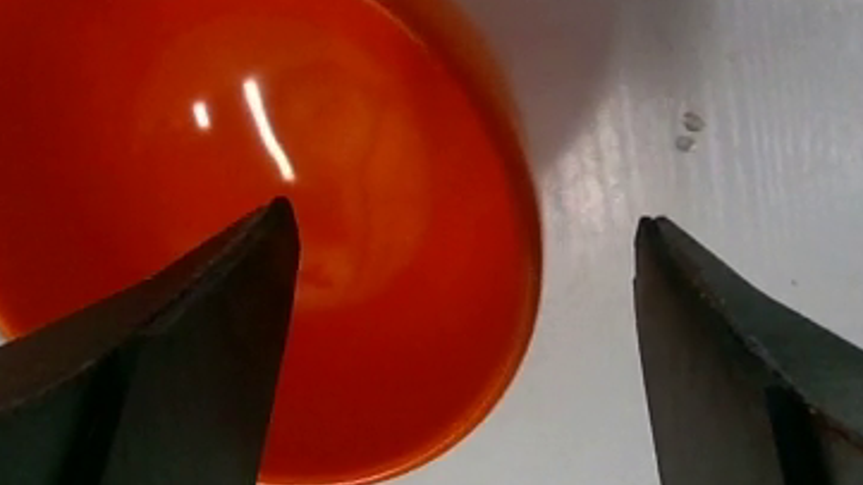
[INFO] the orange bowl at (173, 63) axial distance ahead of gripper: 4.3 cm
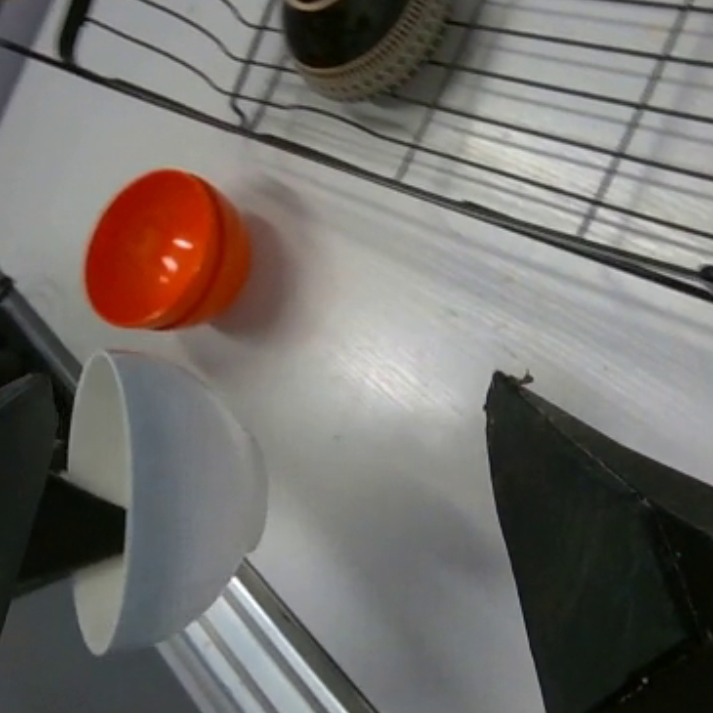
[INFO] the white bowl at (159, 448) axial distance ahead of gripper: 5.6 cm
